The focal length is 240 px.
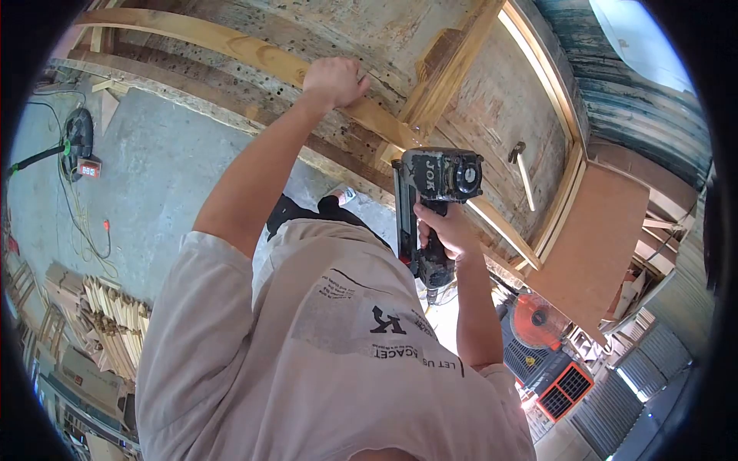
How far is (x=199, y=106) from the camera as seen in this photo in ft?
1.083

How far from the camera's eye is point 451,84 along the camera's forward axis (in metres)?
0.404

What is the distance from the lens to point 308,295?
24.8 cm

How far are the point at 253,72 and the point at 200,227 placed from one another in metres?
0.364

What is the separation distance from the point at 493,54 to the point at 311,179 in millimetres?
1026

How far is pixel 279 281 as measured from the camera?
25.7 cm

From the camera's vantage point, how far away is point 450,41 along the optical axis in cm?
39.8

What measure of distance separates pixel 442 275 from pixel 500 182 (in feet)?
1.772

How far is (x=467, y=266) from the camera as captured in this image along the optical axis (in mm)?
347

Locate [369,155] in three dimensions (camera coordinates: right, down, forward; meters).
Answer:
(0.015, -0.184, 0.515)

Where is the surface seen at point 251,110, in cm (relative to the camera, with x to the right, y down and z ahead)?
(-20.3, -23.0, 35.1)

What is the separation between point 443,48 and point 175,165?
1.242 meters

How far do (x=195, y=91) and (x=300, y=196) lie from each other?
0.924 m

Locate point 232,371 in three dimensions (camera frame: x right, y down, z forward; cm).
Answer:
(-10.2, 10.5, 14.1)

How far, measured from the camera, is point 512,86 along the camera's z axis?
1.845 ft

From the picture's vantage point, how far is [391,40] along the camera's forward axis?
40.4 cm

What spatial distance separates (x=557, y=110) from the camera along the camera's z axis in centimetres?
65.1

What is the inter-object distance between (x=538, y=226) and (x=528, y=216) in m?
0.154
